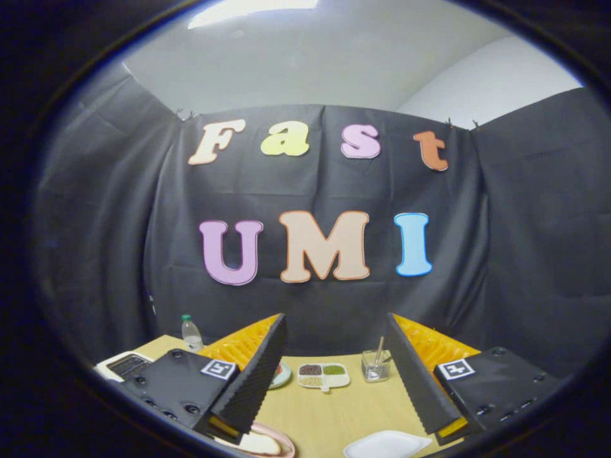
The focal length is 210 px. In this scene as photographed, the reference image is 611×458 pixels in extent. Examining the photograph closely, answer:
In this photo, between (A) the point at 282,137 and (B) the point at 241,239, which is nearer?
(B) the point at 241,239

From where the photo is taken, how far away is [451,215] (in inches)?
31.34

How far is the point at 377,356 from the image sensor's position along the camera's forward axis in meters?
0.49

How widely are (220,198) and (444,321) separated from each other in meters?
1.22

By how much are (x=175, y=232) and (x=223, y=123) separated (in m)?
0.74

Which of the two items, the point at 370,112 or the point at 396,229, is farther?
the point at 370,112

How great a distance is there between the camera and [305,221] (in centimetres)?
86.3

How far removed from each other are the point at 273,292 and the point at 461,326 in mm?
898

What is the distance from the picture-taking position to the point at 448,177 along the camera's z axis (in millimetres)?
845

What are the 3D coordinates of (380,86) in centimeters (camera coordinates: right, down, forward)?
(64.3, -166.4, 151.4)

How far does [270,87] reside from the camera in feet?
5.43

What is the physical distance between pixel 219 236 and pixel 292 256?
0.34 meters

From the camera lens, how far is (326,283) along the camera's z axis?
807 millimetres

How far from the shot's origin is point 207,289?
0.83 meters

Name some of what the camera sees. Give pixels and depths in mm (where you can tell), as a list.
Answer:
- divided condiment dish (324,374): 495 mm
- wooden table (339,413)

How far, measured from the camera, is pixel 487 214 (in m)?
0.73

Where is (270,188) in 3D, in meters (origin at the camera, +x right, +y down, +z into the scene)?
(-0.158, -0.204, 0.906)

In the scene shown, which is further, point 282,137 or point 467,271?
point 282,137
